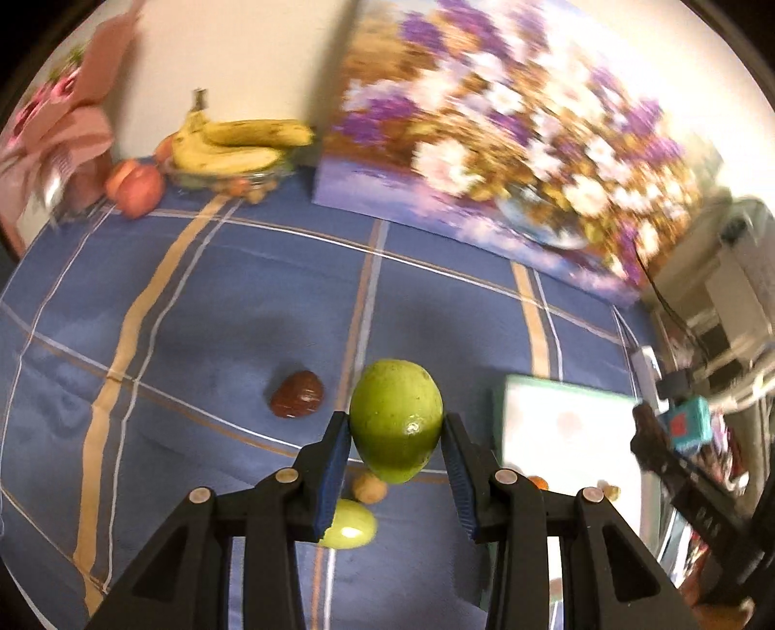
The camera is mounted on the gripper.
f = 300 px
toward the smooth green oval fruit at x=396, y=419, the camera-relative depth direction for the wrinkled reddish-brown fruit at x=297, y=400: closer
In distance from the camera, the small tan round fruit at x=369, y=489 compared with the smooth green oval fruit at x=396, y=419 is farther.
